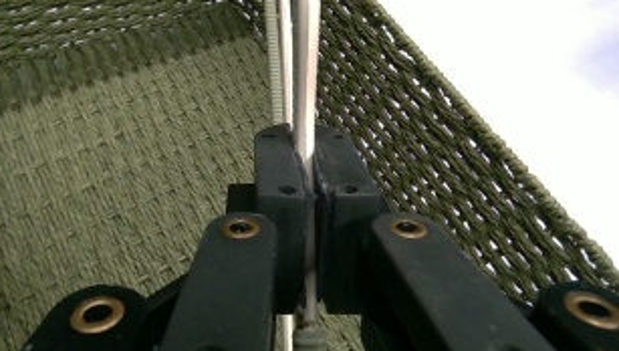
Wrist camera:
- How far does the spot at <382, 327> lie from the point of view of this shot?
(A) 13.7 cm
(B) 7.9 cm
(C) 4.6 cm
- B
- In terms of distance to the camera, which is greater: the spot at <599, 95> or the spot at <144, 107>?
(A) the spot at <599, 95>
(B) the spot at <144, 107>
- A
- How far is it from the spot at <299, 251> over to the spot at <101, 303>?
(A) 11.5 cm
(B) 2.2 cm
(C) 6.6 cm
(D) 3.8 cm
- D
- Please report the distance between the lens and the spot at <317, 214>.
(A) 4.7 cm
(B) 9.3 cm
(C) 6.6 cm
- B
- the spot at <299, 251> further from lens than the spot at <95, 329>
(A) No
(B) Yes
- B
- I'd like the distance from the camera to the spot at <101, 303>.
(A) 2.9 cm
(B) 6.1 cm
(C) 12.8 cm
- B
